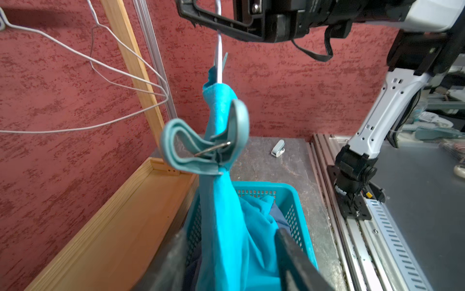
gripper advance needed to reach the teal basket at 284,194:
26.8cm.
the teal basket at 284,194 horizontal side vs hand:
Right.
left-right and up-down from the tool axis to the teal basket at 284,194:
Right by 14.4cm / down by 21.8cm.
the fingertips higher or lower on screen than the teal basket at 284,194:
Lower.
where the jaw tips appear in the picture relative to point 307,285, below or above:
Above.
